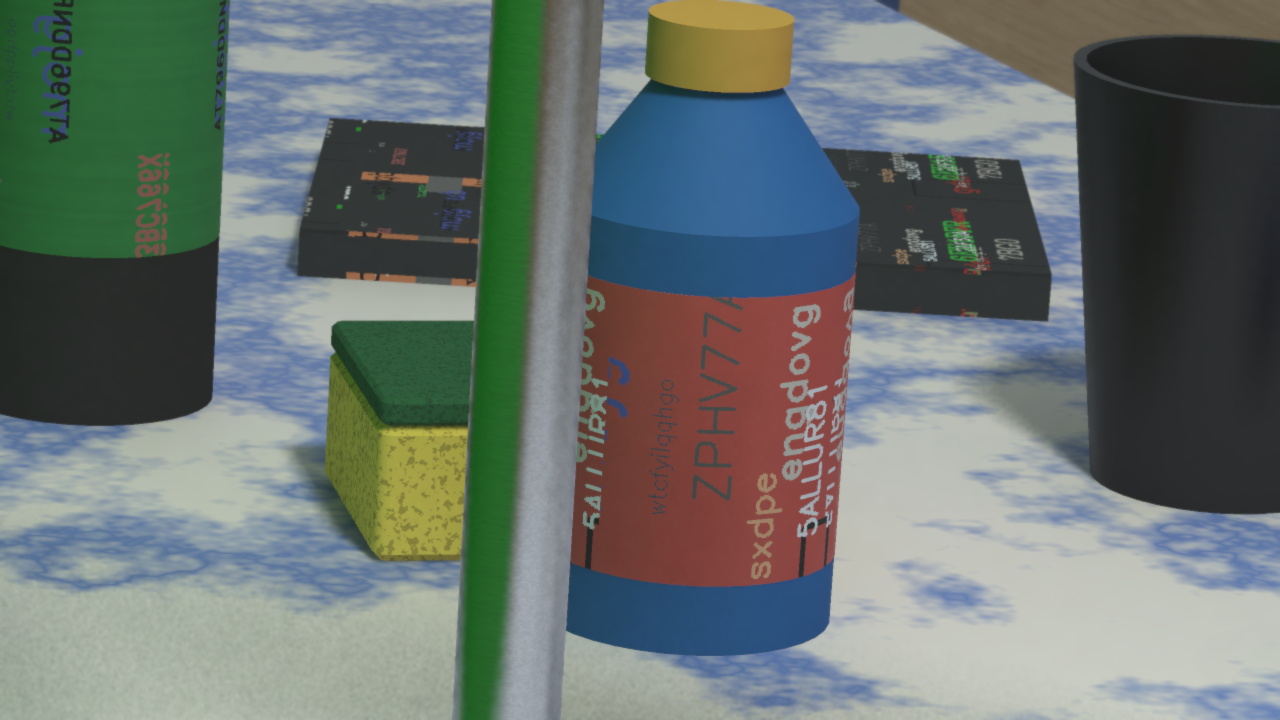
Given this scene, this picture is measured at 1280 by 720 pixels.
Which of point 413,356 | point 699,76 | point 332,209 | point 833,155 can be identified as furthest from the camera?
point 833,155

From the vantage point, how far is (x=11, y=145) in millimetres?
1248

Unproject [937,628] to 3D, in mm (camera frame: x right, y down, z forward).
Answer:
(63, 57, 1152)

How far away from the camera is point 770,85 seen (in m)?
1.114

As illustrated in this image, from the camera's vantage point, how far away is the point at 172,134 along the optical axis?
1.250 m

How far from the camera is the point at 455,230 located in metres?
1.413

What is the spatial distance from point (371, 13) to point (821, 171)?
0.636 metres

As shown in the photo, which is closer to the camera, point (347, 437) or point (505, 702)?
point (505, 702)

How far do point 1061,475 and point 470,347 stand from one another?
0.152m

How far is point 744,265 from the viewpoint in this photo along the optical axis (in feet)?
3.618

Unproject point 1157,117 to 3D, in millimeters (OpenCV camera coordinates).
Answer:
(116, -54, 1221)

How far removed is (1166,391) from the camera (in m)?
1.241

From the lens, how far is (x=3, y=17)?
1.243 m

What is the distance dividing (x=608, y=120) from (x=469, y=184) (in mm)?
151

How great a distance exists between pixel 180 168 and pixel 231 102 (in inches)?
13.72

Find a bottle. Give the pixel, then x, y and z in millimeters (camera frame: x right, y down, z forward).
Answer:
[712,351], at (15, -2, 1107)

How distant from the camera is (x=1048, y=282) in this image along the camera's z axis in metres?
1.407

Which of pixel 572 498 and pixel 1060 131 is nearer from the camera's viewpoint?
pixel 572 498
